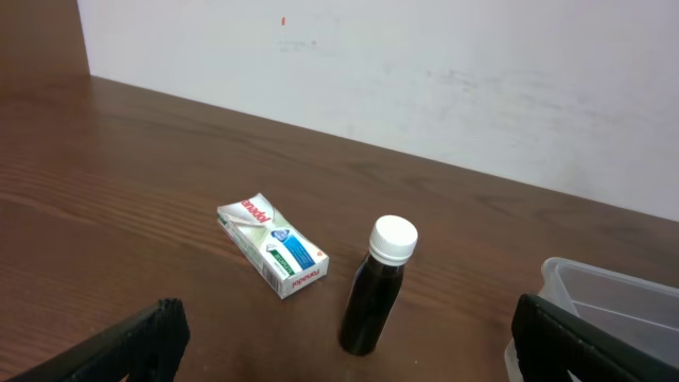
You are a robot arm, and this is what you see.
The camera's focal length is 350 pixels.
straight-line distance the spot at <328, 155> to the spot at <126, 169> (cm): 28
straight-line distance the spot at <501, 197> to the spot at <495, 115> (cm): 13
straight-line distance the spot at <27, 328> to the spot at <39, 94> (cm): 46
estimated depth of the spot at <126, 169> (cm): 41
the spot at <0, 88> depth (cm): 50
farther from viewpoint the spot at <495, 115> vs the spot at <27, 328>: spot at <495, 115>
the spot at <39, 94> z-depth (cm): 53
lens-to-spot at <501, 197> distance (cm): 54
